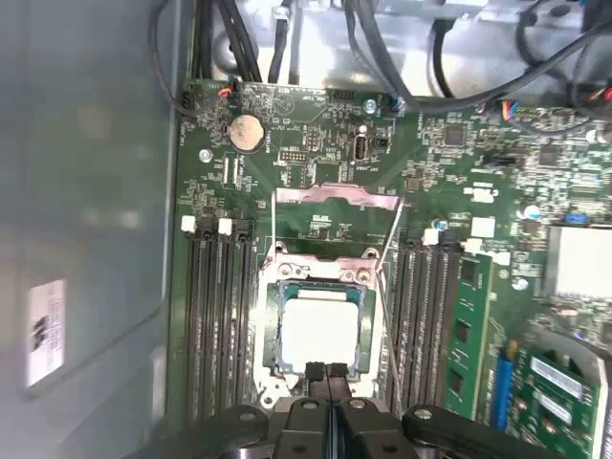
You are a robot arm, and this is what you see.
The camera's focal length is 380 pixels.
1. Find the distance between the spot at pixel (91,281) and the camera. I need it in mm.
Approximately 143 millimeters
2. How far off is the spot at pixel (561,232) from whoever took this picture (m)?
Approximately 0.221 meters
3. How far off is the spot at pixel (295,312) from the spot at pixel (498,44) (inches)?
Approximately 8.2 inches
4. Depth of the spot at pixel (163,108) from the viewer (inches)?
Approximately 7.9 inches
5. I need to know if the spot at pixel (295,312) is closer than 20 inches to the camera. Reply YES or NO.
YES
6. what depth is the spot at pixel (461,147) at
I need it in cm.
Approximately 22.5 centimeters
